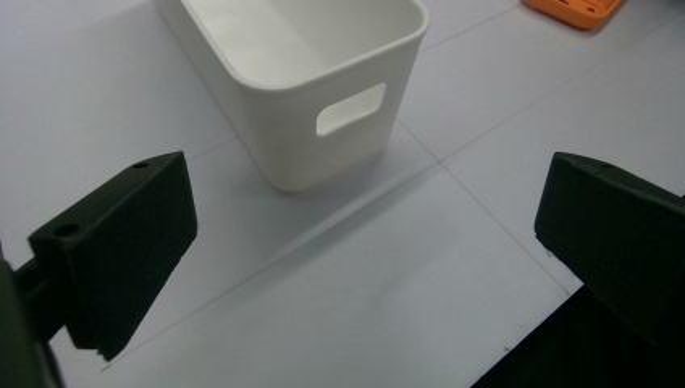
The depth at the bin at x=323, y=89 is 14.7 centimetres.
The depth at the point at x=446, y=282 is 19.4 centimetres.
The depth at the point at x=226, y=185 is 22.1 centimetres.
The depth at the point at x=449, y=290 is 19.1 centimetres.
The depth at the point at x=516, y=350 is 17.7 centimetres.
The depth at the point at x=467, y=212 is 21.7 centimetres.
